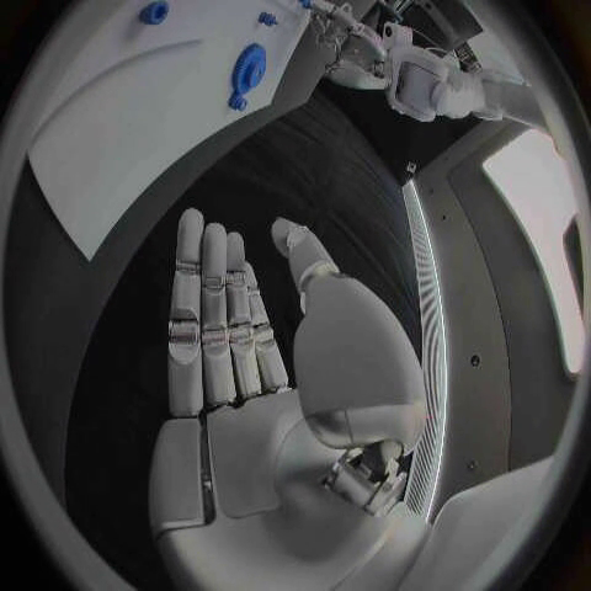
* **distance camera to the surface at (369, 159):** 1.77 meters
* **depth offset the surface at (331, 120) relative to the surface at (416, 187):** -0.44 meters
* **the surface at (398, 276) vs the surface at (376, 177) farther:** The surface at (376, 177)
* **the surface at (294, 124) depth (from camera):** 1.10 meters
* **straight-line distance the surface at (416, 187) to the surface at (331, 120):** 1.59 meters
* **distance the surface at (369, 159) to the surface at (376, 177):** 0.31 meters
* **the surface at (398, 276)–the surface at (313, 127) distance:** 1.34 meters
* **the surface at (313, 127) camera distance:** 1.23 meters
